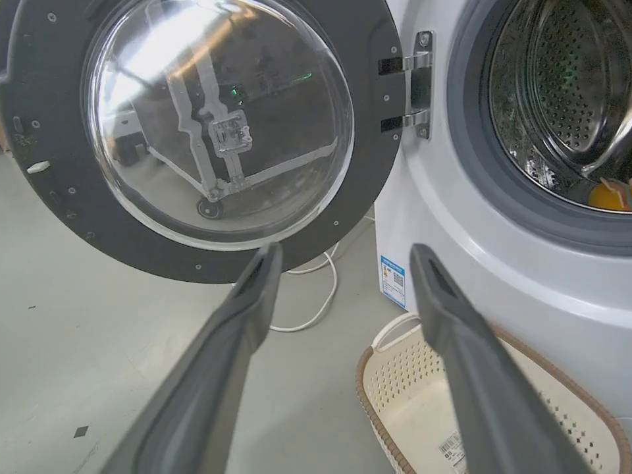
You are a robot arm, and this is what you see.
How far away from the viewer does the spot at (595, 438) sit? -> It's about 355 mm away.
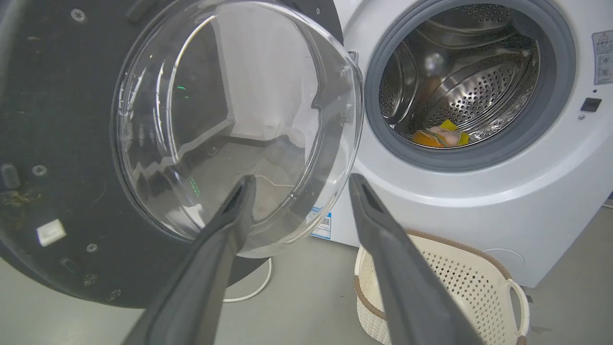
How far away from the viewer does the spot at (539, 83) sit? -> It's about 391 mm away.
